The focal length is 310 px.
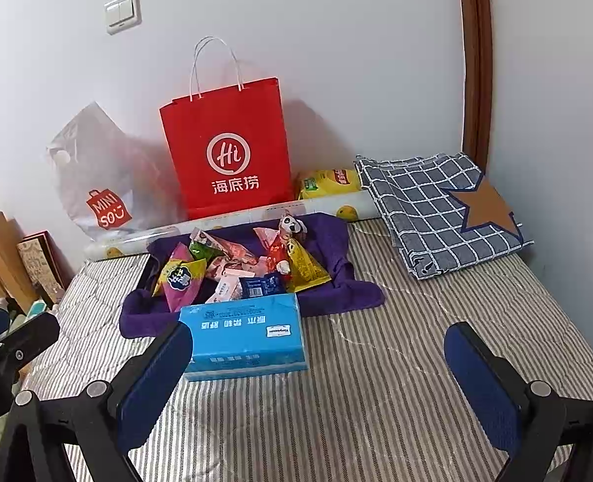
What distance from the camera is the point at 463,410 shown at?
257mm

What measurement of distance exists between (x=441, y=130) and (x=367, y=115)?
203 millimetres

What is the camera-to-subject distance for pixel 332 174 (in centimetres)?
65.8

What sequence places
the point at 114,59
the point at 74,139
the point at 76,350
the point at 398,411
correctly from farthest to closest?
the point at 114,59 > the point at 74,139 > the point at 76,350 > the point at 398,411

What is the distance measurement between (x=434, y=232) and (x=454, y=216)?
0.068 metres

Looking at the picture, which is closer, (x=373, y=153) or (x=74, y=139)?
(x=74, y=139)

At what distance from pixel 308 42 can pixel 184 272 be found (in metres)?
0.511

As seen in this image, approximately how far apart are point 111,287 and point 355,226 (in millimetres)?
496

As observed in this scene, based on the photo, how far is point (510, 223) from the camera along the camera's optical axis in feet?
1.511

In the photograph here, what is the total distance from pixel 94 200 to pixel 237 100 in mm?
360

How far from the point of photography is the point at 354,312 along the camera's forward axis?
40.7 centimetres

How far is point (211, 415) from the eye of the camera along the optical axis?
0.299 m

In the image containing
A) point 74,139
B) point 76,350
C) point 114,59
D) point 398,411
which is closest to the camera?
point 398,411

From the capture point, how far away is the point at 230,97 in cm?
48.1

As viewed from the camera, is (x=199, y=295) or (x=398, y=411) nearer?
(x=398, y=411)

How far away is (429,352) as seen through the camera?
1.093ft

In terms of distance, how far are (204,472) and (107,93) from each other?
2.454 ft

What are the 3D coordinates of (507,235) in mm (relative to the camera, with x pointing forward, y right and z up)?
(445, 372, 9)

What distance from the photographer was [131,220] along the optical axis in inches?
22.26

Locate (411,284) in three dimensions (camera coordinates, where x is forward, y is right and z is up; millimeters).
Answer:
(431, 171, -66)

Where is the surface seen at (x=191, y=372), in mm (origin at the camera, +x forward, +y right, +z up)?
(325, -127, -156)

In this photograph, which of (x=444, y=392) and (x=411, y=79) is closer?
(x=444, y=392)

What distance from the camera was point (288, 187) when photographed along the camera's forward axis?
0.591 metres
